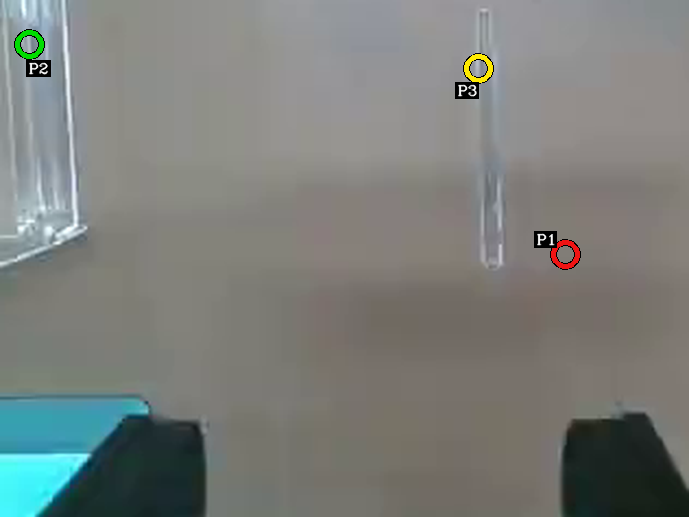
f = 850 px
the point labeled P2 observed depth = 0.572 meters
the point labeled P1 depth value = 0.570 meters
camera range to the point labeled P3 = 0.544 meters
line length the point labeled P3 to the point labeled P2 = 0.298 meters
